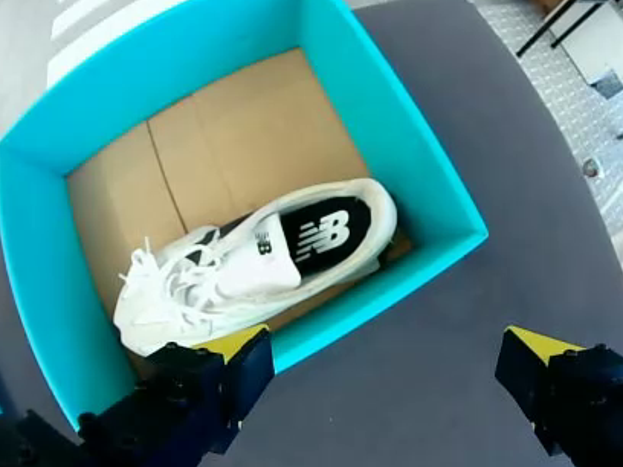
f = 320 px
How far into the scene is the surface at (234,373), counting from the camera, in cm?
Maybe 8.6 cm.
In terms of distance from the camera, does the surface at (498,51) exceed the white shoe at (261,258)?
yes
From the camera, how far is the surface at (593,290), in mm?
Looks like 337 mm.
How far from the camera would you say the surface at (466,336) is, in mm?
I'd say 328 mm.
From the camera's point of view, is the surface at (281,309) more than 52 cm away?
no
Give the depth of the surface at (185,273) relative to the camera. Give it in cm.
It's 24.4 cm away.
